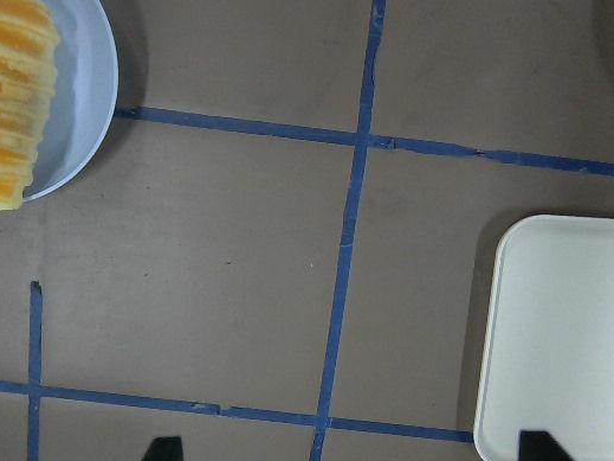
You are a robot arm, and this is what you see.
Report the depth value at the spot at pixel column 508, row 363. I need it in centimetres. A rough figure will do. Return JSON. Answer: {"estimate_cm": 46}
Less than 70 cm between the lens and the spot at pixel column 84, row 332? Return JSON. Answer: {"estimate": true}
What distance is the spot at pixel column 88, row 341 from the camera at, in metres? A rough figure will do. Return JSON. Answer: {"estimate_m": 0.46}
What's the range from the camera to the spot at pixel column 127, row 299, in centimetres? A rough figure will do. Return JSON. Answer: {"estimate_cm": 45}
